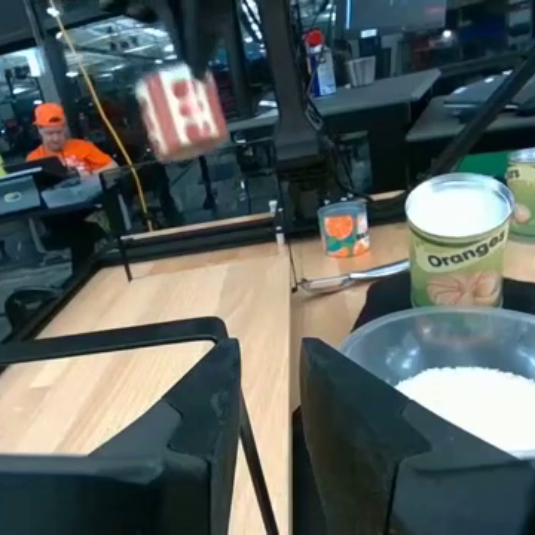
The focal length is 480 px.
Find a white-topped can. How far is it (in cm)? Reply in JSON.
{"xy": [461, 202], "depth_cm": 33.0}
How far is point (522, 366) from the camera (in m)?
0.320
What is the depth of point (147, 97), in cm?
37.6
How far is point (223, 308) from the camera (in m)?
0.468
